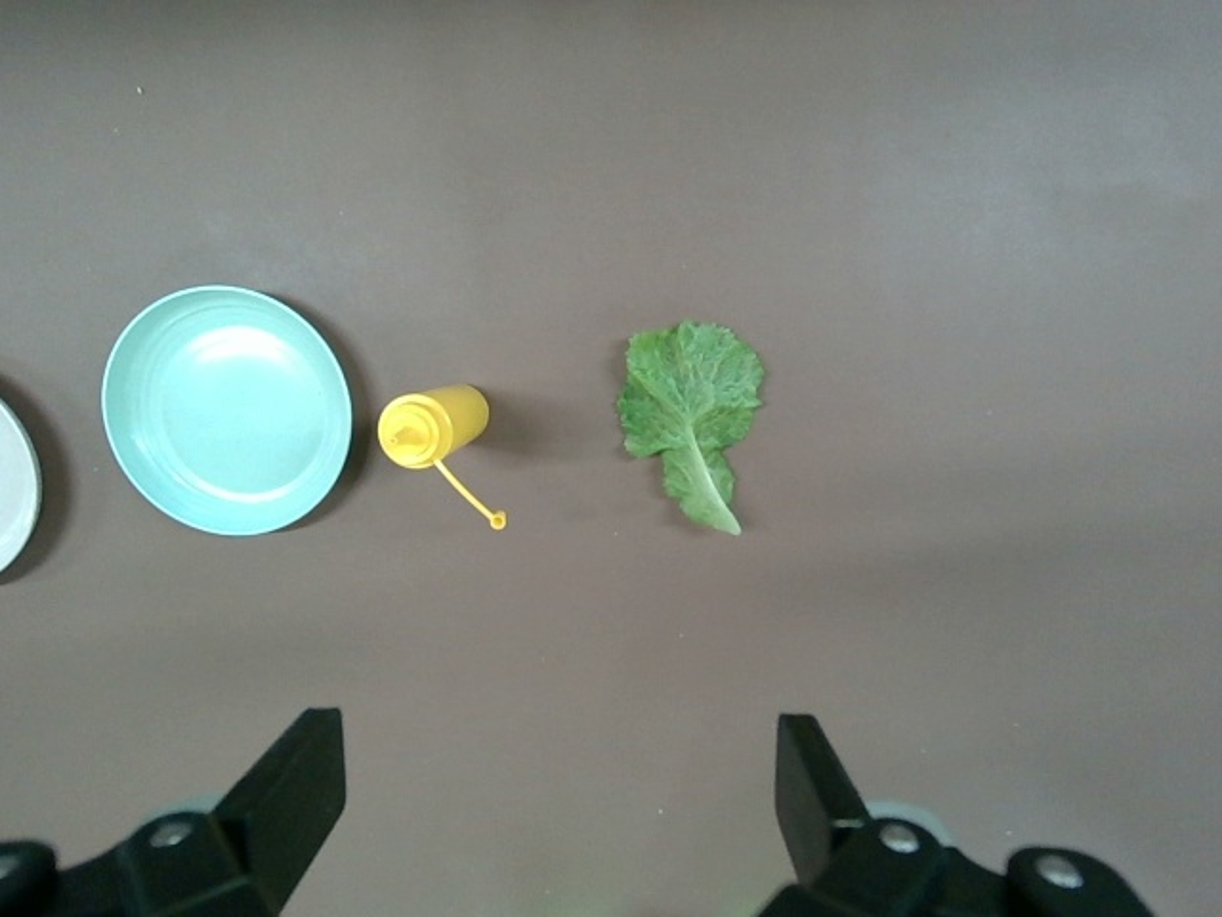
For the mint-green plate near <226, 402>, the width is 199 millimeters.
